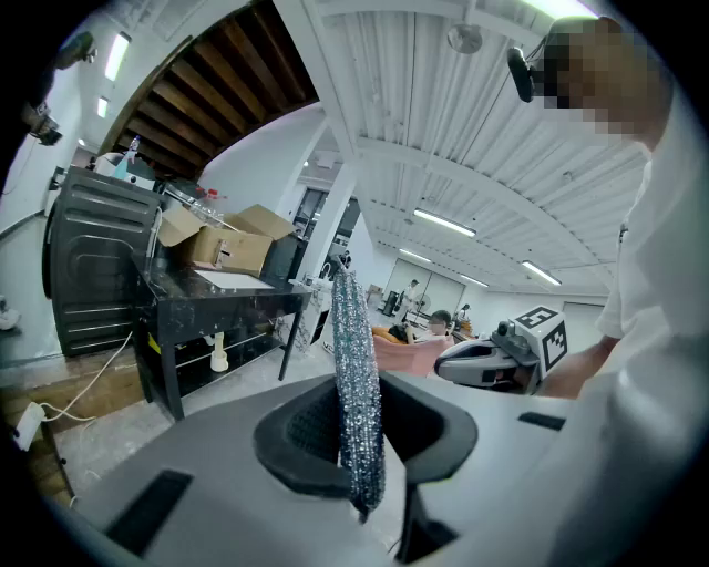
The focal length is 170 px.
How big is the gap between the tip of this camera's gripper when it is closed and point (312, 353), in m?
2.157

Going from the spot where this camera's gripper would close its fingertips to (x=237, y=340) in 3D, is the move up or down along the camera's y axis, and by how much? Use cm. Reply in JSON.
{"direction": "down", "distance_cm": 33.3}

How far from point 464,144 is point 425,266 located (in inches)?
152.44

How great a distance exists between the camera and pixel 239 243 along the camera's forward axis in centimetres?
99.5

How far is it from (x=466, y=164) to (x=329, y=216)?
1.971 metres

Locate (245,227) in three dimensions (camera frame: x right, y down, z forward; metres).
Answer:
(-1.004, -0.529, 1.300)

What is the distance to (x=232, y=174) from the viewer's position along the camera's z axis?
62.67 inches

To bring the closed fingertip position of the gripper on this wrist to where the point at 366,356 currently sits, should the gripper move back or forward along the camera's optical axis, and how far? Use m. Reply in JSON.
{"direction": "back", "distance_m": 0.023}

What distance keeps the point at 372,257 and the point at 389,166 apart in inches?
126.04

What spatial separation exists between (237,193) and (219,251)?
1.271 m

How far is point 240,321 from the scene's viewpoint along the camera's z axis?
2.133ft

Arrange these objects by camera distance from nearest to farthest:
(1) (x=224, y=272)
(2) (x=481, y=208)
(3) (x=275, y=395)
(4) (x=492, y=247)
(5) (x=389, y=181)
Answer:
(3) (x=275, y=395), (1) (x=224, y=272), (2) (x=481, y=208), (5) (x=389, y=181), (4) (x=492, y=247)

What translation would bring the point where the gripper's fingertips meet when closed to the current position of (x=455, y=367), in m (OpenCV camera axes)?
(0.113, 0.046, 0.066)

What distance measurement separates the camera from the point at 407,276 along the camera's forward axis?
5.100 meters

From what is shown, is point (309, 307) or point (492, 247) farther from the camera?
point (492, 247)

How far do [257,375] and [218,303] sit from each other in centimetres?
109.8

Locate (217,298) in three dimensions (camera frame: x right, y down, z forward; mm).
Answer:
(-506, 45, 505)

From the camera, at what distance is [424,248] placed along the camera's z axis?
4.966 m

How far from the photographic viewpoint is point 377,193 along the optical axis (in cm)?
325.7

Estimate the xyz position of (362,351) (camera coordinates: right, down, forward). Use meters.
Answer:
(0.003, 0.036, 0.088)

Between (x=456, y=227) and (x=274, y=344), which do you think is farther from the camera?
(x=456, y=227)

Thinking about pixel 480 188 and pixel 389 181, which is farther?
pixel 389 181

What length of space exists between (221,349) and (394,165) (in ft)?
9.825

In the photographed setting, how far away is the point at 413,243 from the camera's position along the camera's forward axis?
195.62 inches

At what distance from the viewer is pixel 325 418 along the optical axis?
7.3 centimetres

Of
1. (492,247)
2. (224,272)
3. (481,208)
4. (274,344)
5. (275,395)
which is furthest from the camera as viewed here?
(492,247)

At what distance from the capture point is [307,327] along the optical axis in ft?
5.777
